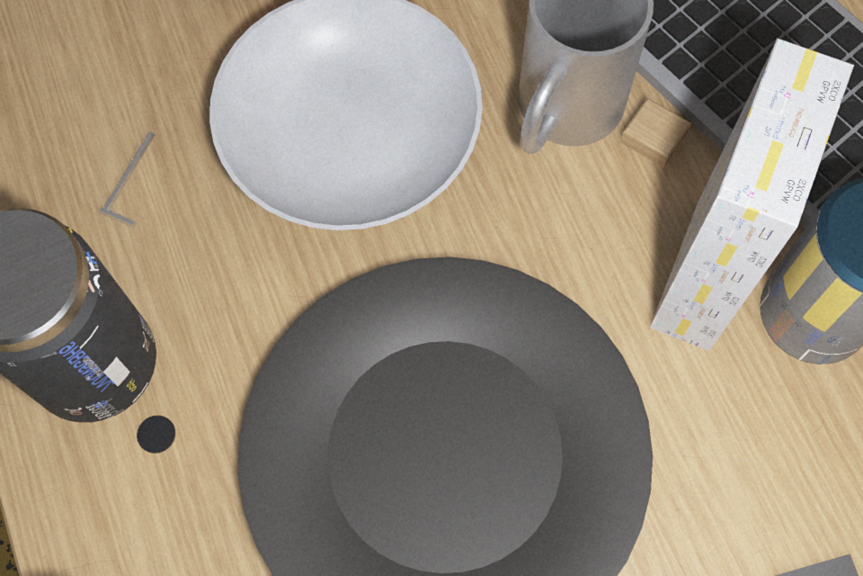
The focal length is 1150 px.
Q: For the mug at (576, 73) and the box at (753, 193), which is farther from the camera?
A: mug
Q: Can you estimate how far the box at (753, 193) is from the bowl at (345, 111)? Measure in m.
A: 0.31
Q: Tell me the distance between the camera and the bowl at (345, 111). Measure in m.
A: 0.74
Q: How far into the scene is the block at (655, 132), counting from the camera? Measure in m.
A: 0.72
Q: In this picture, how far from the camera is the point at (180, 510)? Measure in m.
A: 0.65
